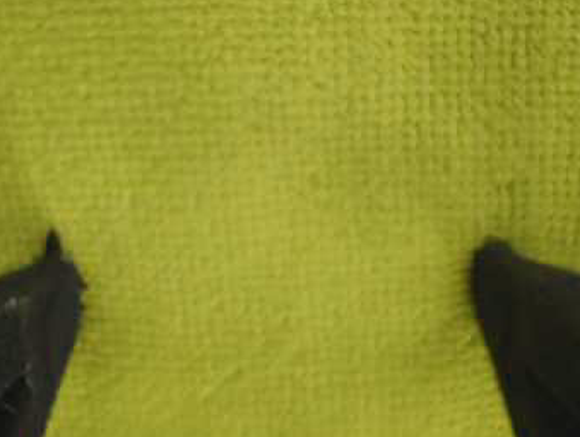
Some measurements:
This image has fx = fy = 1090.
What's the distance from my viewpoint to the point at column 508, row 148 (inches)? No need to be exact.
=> 6 inches.
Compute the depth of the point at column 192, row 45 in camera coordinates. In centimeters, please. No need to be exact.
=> 15 centimeters.
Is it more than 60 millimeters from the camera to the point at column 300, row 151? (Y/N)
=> Y.
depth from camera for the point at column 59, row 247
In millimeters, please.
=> 157 millimeters.
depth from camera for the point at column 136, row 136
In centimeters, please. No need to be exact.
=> 15 centimeters.
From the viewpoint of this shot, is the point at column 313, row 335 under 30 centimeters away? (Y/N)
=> Y.
